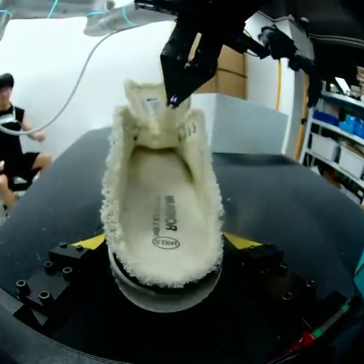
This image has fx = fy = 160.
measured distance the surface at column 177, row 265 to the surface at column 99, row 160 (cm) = 27
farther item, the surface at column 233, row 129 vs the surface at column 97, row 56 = surface at column 97, row 56
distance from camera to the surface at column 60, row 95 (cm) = 106
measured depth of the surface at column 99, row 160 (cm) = 28
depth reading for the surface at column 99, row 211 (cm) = 15
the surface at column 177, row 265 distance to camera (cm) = 8
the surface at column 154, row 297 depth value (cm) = 7
